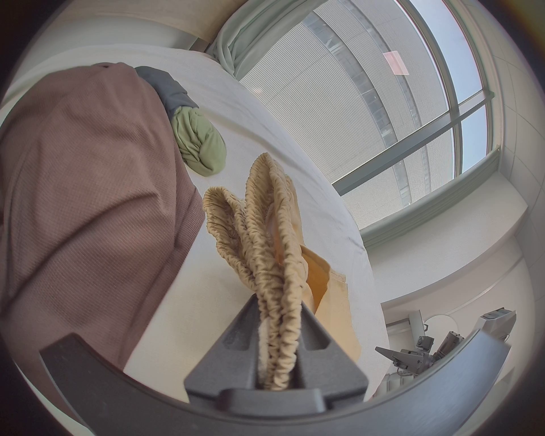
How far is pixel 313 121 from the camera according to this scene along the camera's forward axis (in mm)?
1017

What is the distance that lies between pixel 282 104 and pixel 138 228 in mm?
1214

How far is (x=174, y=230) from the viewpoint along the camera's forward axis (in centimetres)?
13.8

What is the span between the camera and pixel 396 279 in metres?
1.395

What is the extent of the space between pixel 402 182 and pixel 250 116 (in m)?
1.644

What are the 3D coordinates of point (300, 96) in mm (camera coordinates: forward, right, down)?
(883, 203, -897)

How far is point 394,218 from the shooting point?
55.92 inches

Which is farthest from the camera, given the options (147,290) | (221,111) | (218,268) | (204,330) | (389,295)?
(389,295)

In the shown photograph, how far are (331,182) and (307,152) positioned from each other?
42.3 centimetres

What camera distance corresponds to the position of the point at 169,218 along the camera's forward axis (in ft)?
0.426

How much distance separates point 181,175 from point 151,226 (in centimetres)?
8.5

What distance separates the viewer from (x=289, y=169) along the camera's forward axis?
528 mm

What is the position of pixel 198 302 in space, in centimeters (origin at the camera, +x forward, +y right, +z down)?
(13.4, -8.0, 9.0)

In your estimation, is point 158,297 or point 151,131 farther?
point 151,131

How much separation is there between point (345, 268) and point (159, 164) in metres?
0.603

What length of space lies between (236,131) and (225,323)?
1.381ft

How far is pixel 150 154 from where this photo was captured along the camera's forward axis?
126 mm

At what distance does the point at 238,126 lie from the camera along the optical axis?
36.2 centimetres

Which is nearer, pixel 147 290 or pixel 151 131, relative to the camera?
pixel 147 290

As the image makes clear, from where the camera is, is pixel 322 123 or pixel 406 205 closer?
pixel 322 123

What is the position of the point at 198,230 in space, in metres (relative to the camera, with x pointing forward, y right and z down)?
(0.171, -0.092, 0.014)

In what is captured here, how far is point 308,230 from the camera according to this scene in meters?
0.409

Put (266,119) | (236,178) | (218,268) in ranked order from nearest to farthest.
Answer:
(218,268), (236,178), (266,119)
